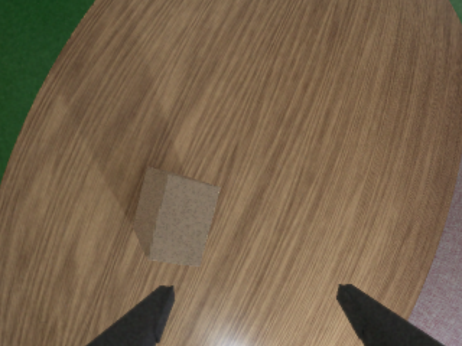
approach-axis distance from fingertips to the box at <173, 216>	7.4 cm
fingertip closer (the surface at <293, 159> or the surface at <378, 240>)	the surface at <293, 159>
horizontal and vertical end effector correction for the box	left: 5.6 cm, up: 1.7 cm
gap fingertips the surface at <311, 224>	27.5 cm
